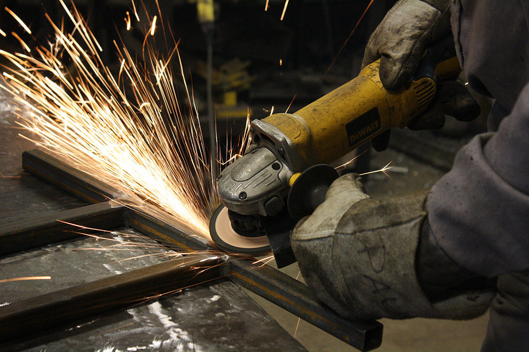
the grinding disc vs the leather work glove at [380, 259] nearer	The leather work glove.
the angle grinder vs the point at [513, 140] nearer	The point at [513, 140].
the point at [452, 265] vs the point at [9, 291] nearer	The point at [452, 265].
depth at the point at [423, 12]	1085 mm.
